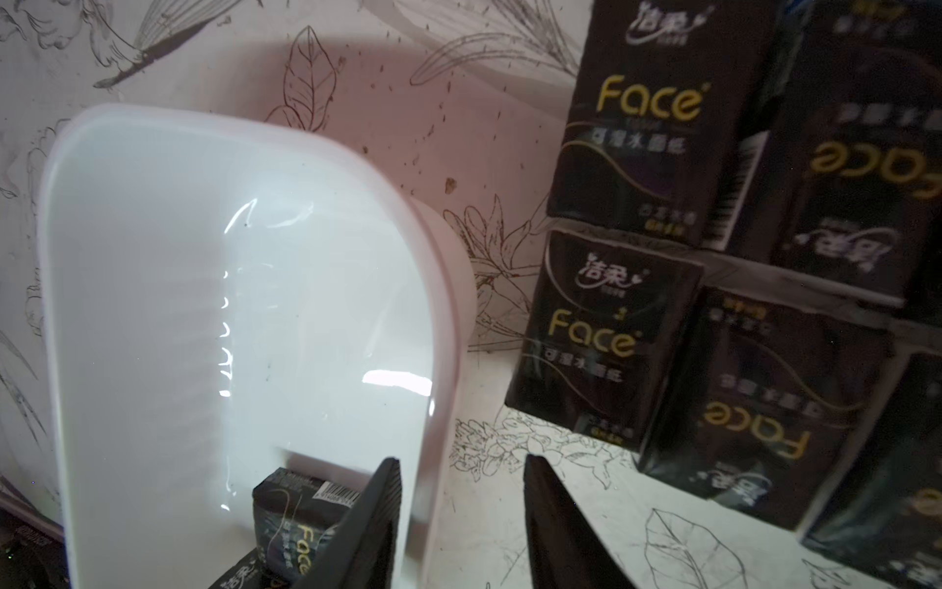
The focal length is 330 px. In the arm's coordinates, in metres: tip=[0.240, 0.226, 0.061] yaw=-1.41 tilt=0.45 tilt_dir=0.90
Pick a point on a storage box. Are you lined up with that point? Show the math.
Storage box: pixel (152, 228)
Spot straight below the gripper: (503, 395)
Error right in the image ≈ -0.154 m
Error up in the image ≈ 0.067 m
Image right, in the arm's axes = (cos(yaw), sin(yaw)) = (cos(-1.41), sin(-1.41)) = (0.160, -0.987)
Image up, in the arm's axes = (-sin(yaw), cos(yaw)) = (0.987, 0.160)
Move = error right · image right + error up · image up = -0.154 · (0.160, -0.987) + 0.067 · (0.987, 0.160) = (0.041, 0.163) m
New position = tip + move = (0.240, 0.226) + (0.041, 0.163) = (0.281, 0.389) m
Length of the move = √(0.041² + 0.163²) = 0.168 m
Lined up (within 0.02 m)? 0.168 ≥ 0.02, so no
